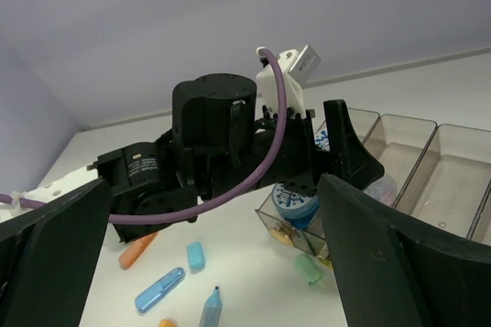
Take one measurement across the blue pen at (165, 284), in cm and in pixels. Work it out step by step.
True size ≈ 8.5 cm
Opposite edges: (137, 307), (183, 270)
Apparent size = √((183 - 137)² + (307 - 270)²) = 59 px
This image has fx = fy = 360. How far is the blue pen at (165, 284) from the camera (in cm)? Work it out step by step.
Distance = focal length × true size / apparent size = 360 × 8.5 / 59 = 51.9 cm
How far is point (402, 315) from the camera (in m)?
0.079
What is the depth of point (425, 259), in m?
0.070
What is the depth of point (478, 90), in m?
0.564
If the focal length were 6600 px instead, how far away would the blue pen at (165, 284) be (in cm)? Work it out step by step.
Distance = focal length × true size / apparent size = 6600 × 8.5 / 59 = 950.8 cm
